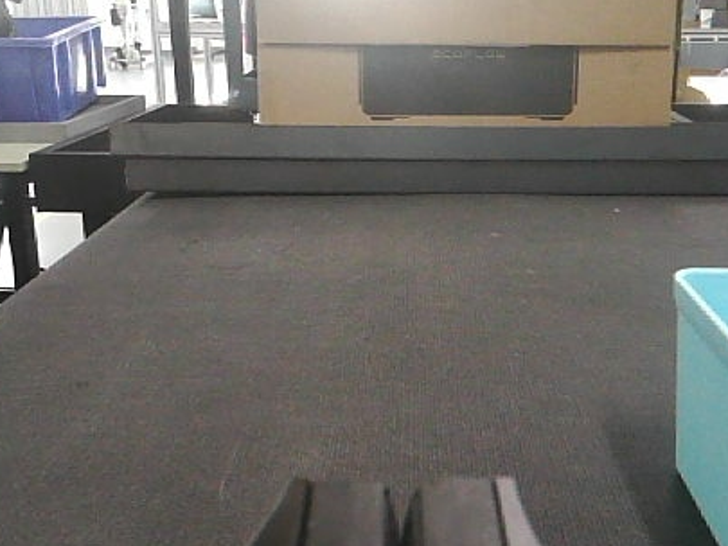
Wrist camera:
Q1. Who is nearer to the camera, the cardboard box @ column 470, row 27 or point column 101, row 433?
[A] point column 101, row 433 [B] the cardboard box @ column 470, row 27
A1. A

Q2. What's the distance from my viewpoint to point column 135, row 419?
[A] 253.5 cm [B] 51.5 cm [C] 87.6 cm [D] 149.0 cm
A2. B

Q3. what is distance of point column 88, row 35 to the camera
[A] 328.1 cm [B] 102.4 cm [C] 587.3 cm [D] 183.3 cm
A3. D

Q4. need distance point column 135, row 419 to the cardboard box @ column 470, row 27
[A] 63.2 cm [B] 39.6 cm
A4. A

